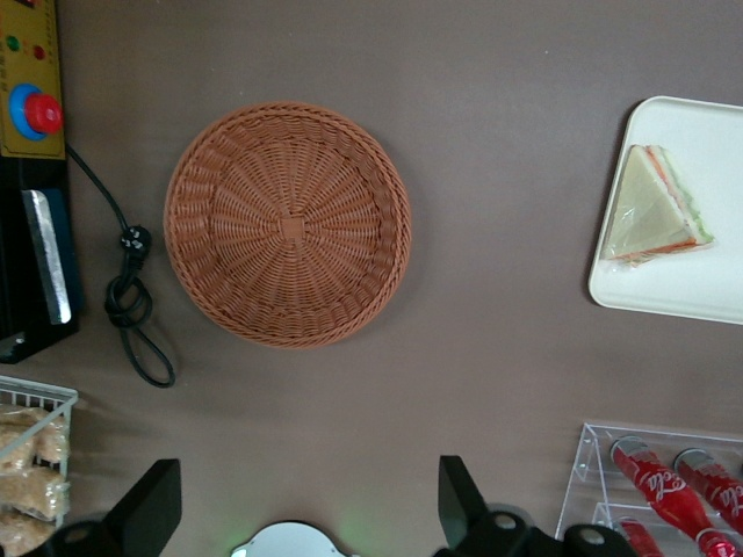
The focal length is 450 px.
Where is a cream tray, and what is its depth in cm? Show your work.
Location: (697, 296)
Edge pixels: (663, 313), (690, 100)
Size in pixels = √((690 − 663)² + (313 − 100)²) = 215 px
Actual size ≈ 26.8 cm
Depth = focal length × actual size ÷ size in pixels = 450 × 26.8 ÷ 215 = 56.1 cm
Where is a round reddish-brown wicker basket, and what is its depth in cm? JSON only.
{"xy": [288, 225], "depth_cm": 57.5}
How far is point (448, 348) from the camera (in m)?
0.62
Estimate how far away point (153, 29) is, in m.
0.53
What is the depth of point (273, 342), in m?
0.56
